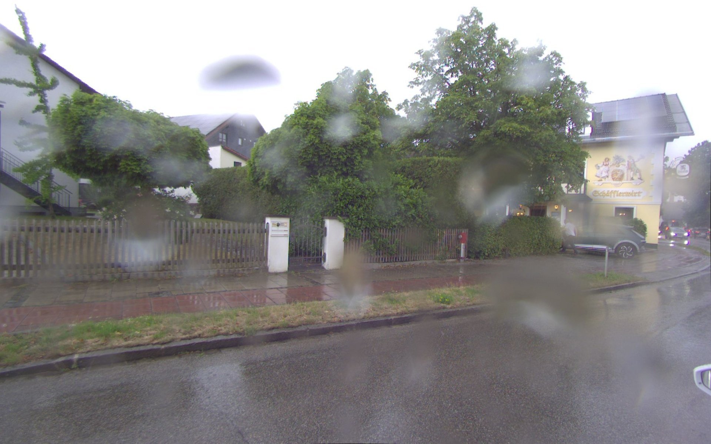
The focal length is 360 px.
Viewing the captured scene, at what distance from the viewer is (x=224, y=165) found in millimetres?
21417

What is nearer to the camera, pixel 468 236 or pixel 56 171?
pixel 468 236

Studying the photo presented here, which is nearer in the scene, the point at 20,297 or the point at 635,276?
the point at 20,297

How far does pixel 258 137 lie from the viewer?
32.8 ft

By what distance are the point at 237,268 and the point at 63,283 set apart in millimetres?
3046

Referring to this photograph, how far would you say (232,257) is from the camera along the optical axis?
8188mm

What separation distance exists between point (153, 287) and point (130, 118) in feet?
17.4

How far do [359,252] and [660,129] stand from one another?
22.9m

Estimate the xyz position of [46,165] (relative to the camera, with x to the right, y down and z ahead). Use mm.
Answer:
(-12411, -2256, 14505)

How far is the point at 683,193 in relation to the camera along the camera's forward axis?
7175cm

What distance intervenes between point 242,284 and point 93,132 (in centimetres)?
578

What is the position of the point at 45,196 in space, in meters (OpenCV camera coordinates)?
(-12.51, -1.08, 14.58)

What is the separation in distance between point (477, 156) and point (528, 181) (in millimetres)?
3470

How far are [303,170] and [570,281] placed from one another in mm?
7415

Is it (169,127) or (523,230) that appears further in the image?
(523,230)

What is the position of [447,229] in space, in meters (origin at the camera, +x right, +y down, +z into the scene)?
(3.06, 0.16, 12.44)

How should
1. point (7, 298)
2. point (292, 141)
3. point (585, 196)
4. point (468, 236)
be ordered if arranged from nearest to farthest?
point (7, 298), point (292, 141), point (468, 236), point (585, 196)

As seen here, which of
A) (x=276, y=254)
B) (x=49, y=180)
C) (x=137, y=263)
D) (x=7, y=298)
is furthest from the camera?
(x=49, y=180)

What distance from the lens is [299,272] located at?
28.2 ft

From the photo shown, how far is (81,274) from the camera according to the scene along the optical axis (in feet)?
22.0

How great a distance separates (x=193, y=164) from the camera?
11.4 m

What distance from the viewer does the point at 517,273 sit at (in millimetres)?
10150

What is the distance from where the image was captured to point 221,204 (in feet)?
70.9
